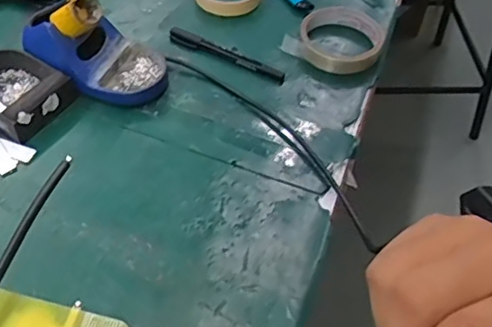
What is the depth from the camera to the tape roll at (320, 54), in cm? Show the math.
Edge pixels: (281, 41), (385, 41)
Real span across the line of sight ~ 11.2 cm
Span in the image = 385 - 281 = 104 px
Focal length ~ 590 px
Depth = focal length * real span / span in the image = 590 * 11.2 / 104 = 63.5 cm
